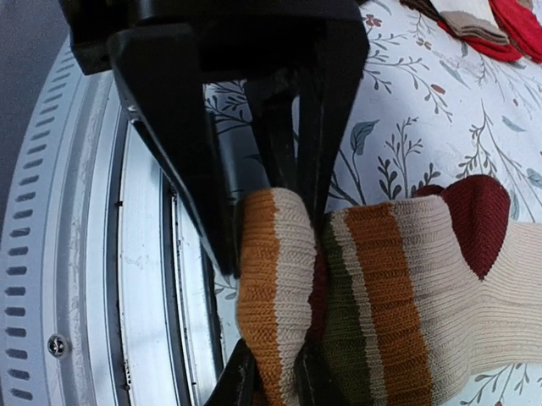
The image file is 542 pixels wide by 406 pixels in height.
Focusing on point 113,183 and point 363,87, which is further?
point 363,87

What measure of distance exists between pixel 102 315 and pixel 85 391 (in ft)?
0.125

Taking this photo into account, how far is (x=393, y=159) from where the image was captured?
0.140 metres

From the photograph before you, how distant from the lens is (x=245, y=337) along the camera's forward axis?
0.260 ft

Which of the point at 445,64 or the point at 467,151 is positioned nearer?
the point at 467,151

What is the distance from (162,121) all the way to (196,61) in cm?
1.6

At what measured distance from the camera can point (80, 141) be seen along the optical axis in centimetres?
14.0

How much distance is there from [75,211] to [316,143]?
12.2cm

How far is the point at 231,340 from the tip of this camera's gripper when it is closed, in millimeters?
22

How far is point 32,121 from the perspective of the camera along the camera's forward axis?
0.148 metres

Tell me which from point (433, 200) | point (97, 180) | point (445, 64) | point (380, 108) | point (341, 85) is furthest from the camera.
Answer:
point (445, 64)

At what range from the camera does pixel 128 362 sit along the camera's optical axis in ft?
0.326

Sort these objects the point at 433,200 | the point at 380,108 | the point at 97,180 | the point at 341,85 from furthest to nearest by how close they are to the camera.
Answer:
1. the point at 380,108
2. the point at 97,180
3. the point at 433,200
4. the point at 341,85

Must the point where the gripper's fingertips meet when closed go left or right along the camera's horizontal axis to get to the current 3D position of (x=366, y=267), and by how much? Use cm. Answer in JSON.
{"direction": "right", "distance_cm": 3.2}

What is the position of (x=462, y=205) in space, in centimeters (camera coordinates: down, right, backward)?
(0.2, 8.8, -11.4)

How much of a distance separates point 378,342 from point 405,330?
0.034 ft

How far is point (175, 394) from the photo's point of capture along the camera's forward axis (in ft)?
0.313

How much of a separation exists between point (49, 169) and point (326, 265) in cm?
15.8

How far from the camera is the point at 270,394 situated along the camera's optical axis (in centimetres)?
6.6

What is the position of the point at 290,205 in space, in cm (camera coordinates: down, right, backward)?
(0.1, 0.6, -8.9)

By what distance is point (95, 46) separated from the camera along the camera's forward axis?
0.061m

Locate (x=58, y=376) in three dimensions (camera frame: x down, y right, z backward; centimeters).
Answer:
(8.2, -10.0, -9.1)

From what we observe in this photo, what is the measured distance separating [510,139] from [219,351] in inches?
8.56

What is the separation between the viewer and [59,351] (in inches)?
3.66

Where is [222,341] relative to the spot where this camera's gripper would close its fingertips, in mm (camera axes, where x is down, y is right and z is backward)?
(4, -21, -12)

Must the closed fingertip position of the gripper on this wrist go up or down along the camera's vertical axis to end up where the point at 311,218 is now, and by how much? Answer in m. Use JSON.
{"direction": "up", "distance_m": 0.046}

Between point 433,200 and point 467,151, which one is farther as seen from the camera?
point 467,151
